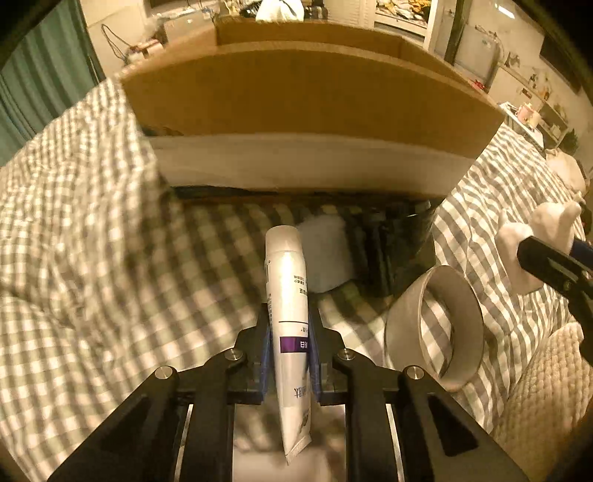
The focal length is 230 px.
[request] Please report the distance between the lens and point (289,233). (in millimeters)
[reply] 120 millimeters.
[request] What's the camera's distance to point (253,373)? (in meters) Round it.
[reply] 0.07 meters.
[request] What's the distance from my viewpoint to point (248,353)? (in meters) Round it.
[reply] 0.08 meters.
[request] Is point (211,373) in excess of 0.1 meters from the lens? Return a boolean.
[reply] False
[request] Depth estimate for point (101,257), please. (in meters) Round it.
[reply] 0.14 meters.
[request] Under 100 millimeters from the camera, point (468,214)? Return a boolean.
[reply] False
